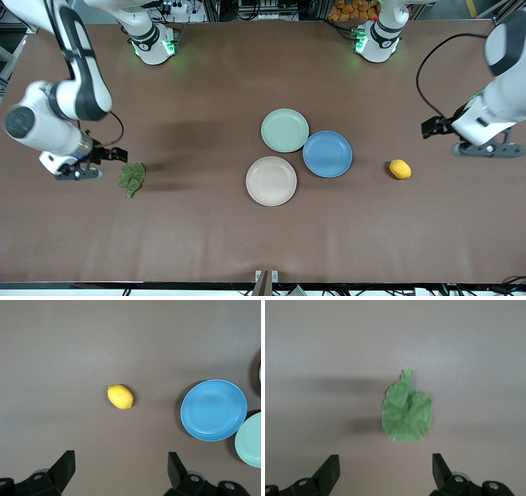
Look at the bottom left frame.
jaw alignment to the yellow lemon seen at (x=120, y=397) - left 0.9 inches, up 1.7 inches
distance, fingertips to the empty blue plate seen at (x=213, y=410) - 16.9 inches
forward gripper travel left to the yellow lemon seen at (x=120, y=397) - 11.9 inches
